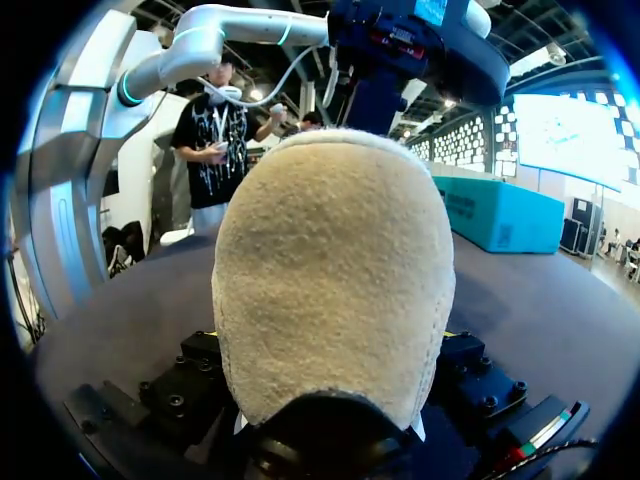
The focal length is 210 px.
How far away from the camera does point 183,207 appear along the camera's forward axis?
2.10 metres

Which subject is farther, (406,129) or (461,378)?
(406,129)

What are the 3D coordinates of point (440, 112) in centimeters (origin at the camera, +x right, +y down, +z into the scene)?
(332.5, -417.1, 498.6)

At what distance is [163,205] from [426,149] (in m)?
6.83

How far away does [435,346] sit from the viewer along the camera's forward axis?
0.05 metres

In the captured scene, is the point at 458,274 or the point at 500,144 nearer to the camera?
the point at 458,274

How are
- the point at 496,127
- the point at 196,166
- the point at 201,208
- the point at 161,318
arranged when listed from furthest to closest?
1. the point at 496,127
2. the point at 201,208
3. the point at 196,166
4. the point at 161,318

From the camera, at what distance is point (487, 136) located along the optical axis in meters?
4.16

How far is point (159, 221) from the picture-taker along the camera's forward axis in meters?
2.12

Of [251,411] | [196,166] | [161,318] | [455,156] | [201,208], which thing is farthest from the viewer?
[455,156]

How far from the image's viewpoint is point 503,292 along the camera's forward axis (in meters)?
0.20

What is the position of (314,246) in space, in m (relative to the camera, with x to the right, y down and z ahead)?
(-0.005, 0.000, 0.049)

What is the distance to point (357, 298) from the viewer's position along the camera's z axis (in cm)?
4.7

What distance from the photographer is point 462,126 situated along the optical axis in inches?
193.75

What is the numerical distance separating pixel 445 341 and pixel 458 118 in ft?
23.45

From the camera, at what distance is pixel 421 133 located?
5.71 metres

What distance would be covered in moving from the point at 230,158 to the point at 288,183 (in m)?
1.14

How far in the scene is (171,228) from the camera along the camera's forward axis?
2.16 metres

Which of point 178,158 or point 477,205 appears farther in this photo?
point 178,158

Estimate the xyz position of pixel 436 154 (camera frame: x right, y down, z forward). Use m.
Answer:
(3.258, -2.910, 5.676)

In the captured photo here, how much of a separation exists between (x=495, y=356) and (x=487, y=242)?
0.30 metres

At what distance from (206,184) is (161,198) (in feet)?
6.57

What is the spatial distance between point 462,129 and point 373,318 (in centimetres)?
738.8
